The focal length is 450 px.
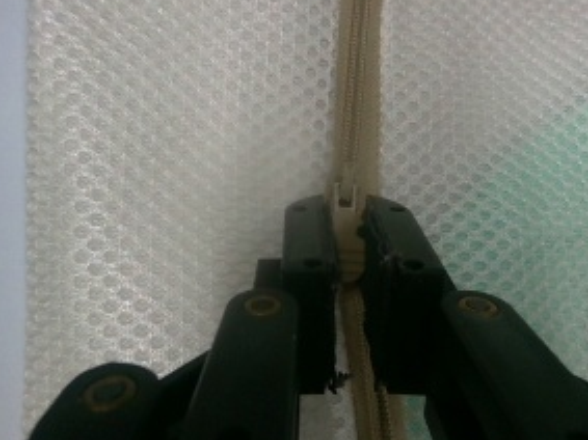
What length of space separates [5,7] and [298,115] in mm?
77

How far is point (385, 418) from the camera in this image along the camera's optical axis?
90 mm

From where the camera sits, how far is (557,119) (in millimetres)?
127

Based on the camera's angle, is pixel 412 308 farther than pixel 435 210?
No

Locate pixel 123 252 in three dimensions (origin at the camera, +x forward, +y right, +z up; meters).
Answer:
(0.111, -0.042, -0.008)

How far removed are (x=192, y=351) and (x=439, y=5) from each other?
112mm

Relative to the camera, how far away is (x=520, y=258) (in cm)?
12.1

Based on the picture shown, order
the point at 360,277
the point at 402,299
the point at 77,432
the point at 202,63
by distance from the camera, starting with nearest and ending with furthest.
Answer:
the point at 77,432 < the point at 402,299 < the point at 360,277 < the point at 202,63

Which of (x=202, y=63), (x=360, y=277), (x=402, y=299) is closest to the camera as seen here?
(x=402, y=299)

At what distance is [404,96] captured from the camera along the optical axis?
112mm

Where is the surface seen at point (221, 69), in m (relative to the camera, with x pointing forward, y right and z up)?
(0.116, -0.019, 0.039)

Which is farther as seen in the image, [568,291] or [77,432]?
[568,291]

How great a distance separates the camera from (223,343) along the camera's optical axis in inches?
2.40

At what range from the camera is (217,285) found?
0.376 ft

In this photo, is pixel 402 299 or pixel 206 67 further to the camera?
pixel 206 67

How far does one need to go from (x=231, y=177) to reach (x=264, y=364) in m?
0.068

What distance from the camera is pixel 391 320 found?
73mm

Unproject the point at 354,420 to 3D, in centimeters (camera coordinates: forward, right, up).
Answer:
(9.2, 1.2, -4.1)

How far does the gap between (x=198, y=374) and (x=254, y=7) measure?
0.309 feet

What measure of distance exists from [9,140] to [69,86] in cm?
2.0

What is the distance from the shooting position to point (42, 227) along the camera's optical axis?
0.109 m

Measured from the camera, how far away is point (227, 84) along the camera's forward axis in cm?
11.6

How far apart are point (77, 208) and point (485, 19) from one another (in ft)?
0.395
